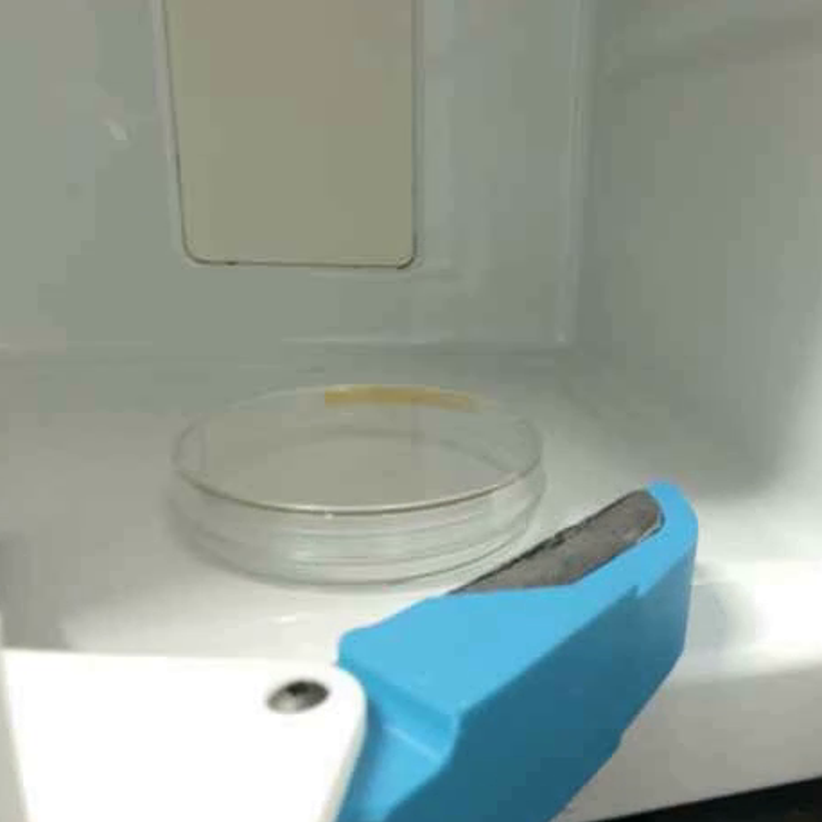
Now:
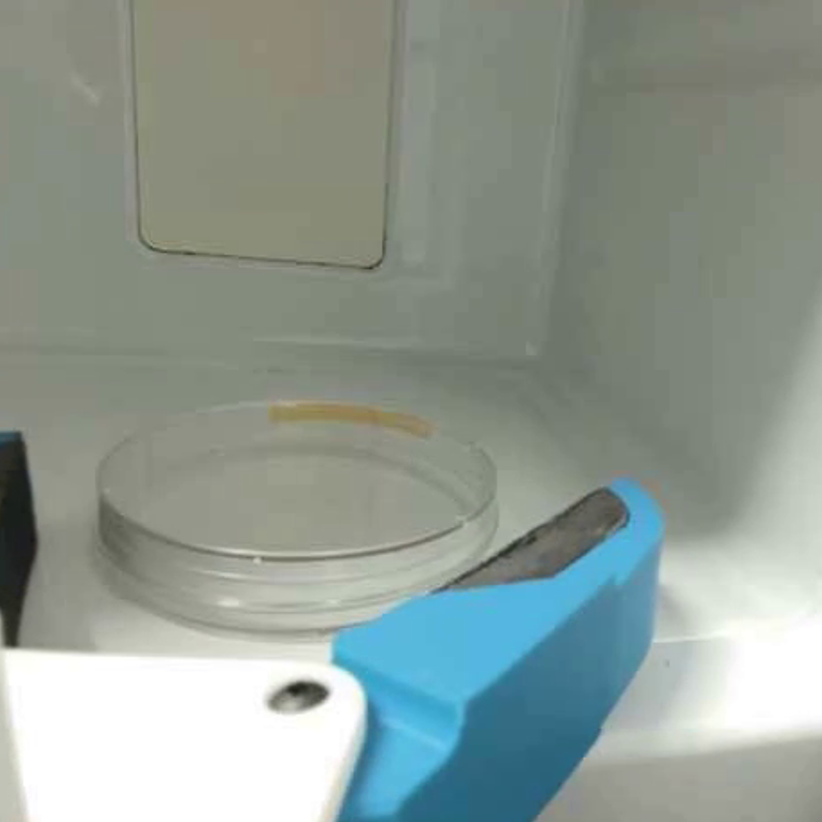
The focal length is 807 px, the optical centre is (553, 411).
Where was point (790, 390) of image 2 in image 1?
[819, 343]
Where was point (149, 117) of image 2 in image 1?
[187, 136]
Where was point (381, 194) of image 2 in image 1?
[409, 196]
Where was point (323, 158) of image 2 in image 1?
[353, 165]
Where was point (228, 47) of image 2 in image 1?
[258, 64]
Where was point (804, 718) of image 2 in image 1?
out of view
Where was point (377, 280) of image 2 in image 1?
[410, 279]
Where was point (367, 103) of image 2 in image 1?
[391, 108]
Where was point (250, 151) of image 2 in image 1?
[283, 162]
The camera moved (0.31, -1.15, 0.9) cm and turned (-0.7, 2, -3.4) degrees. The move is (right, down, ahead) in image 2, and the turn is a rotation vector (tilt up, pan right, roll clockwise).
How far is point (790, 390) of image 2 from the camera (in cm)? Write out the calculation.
Same point in image 1: (819, 343)
Lens distortion: small
Corrected for the turn = (819, 343) rotated by (0.7, -2, 3.4) degrees = (792, 349)
Parallax in y = 349 - 390 = -41 px
Pixels from centre = 349 - 411 = -62 px
Depth = (focal length × move down - pixels from centre × move ahead) / parallax = (807 × (-1.15) - (-62) × 0.9) / (-41) = (-928.05 - (-55.8)) / (-41) = -872.25 / (-41) = 21.3 cm
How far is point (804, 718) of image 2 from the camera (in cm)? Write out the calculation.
Same point in image 1: out of view, so can't triangulate
Estimated depth ≈ 15.8 cm
